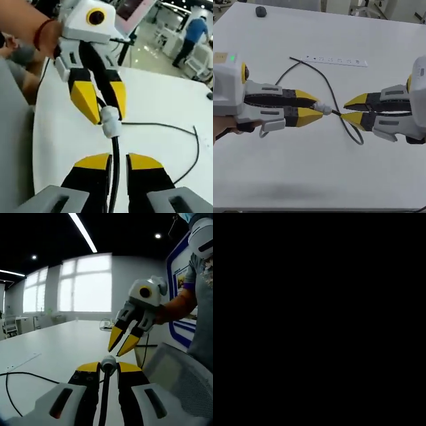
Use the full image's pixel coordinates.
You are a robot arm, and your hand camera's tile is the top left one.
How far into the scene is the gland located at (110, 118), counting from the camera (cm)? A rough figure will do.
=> 14 cm.
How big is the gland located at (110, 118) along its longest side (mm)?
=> 33 mm.
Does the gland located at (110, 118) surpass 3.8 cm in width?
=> No.
